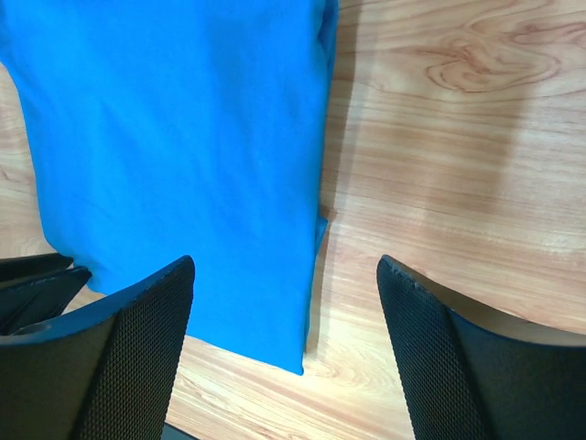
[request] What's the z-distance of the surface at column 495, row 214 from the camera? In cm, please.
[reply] 15.9
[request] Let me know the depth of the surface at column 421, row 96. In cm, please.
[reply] 15.2
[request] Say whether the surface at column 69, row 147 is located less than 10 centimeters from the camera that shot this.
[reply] No
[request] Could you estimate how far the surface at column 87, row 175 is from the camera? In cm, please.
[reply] 22.4
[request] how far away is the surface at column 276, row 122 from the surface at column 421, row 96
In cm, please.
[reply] 6.4
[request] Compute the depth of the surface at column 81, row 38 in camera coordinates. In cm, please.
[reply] 18.4
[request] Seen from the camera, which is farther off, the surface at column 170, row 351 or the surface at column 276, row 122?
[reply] surface at column 276, row 122
